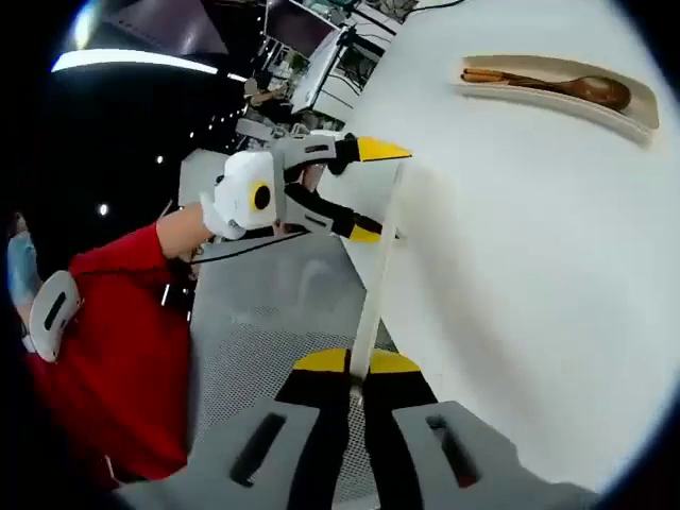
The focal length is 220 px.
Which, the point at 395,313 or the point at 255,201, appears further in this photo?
the point at 395,313

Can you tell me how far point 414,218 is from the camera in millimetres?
257

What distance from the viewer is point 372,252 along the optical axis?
32.2cm

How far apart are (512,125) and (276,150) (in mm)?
234

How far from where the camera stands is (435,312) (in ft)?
0.677

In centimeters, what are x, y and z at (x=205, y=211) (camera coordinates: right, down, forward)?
(-15.1, -3.8, 19.5)

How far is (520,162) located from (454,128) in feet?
0.330

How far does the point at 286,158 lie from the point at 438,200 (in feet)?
0.546

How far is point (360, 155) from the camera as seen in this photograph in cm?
19.3

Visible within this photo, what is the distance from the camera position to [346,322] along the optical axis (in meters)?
0.307

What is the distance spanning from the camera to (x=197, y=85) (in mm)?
2736

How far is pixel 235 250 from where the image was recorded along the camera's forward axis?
0.370m

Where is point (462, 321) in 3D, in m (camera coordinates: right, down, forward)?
(0.099, 0.065, 0.176)

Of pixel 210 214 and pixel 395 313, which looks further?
pixel 395 313

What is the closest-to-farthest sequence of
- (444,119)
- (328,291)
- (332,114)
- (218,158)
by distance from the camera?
(444,119)
(328,291)
(332,114)
(218,158)

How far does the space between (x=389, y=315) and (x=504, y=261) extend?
0.154m

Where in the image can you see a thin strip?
[374, 282]

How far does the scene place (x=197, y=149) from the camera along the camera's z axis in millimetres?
3510
